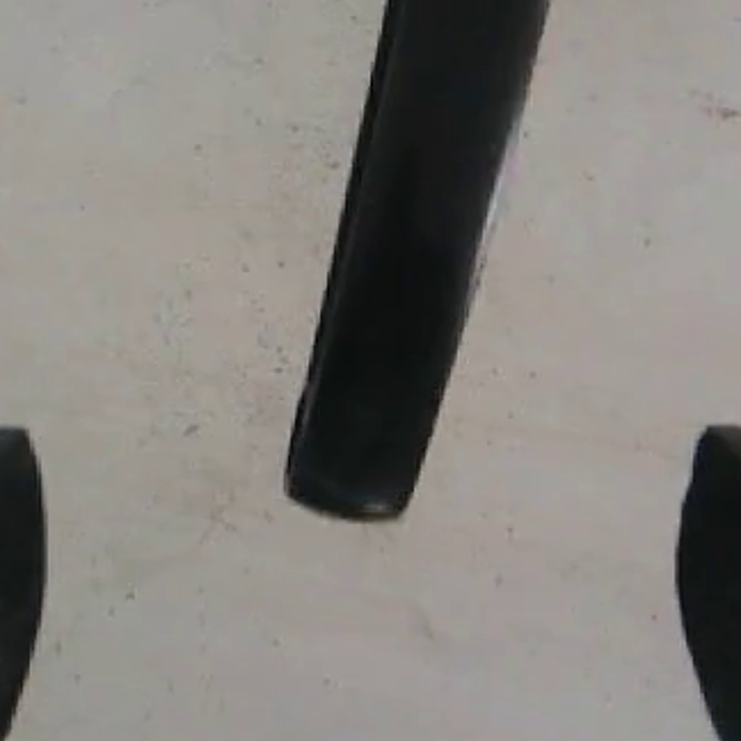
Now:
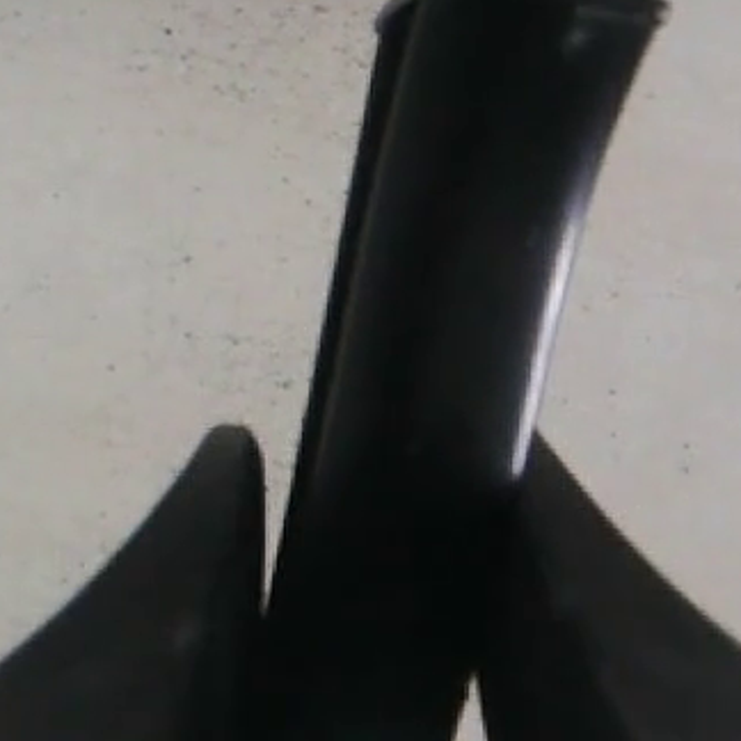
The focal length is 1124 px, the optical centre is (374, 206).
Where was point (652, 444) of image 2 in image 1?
[622, 222]
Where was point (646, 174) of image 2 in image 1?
[620, 1]
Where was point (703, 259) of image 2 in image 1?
[664, 71]
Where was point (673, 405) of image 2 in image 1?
[639, 190]
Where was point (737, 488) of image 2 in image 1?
[689, 259]
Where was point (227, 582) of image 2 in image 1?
on the gripper
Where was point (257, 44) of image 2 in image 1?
out of view
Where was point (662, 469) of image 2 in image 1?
[629, 242]
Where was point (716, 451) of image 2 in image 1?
[673, 229]
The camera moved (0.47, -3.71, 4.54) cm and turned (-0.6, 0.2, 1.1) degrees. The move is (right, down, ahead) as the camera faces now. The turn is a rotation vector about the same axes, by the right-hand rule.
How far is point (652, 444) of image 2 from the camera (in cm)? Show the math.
In image 1: (622, 222)
Lens distortion: small
Without the rotation = (622, 222) rotated by (0.6, -0.2, -1.1) degrees = (618, 205)
Shift in y = 205 − 444 = -239 px
Pixels from centre = 205 − 206 = -1 px
Depth = (focal length × move down − pixels from centre × move ahead) / shift = (1124 × (-3.71) − (-1) × 4.54) / (-239) = (-4170.04 − (-4.54)) / (-239) = -4165.5 / (-239) = 17.4 cm
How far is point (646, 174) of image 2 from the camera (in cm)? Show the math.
In image 1: (620, 1)
Lens distortion: small
Without the rotation = (620, 1) rotated by (0.6, -0.2, -1.1) degrees = (612, -16)
Shift in y = -16 − 174 = -190 px
Pixels from centre = -16 − 206 = -222 px
Depth = (focal length × move down − pixels from centre × move ahead) / shift = (1124 × (-3.71) − (-222) × 4.54) / (-190) = (-4170.04 − (-1007.88)) / (-190) = -3162.16 / (-190) = 16.6 cm
